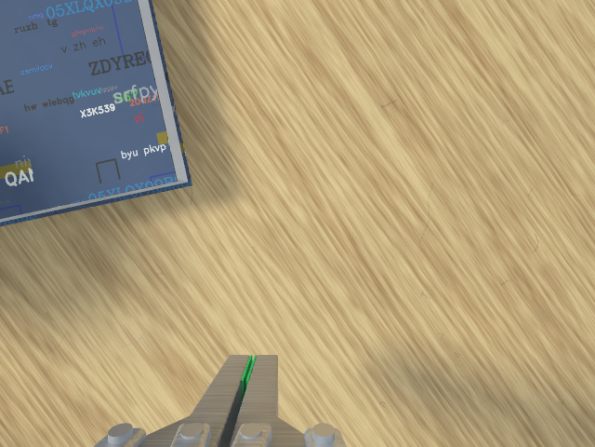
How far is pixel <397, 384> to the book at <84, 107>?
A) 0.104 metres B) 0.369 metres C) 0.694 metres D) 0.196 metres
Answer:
D
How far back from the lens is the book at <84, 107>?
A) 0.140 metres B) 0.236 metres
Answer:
A
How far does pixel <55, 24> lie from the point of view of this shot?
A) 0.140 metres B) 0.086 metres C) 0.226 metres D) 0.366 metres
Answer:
A
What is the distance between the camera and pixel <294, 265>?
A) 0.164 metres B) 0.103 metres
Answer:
A
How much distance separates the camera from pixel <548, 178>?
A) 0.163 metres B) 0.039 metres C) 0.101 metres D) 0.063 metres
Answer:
A
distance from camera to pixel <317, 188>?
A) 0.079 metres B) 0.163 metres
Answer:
B
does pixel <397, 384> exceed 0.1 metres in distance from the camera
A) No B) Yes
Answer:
B
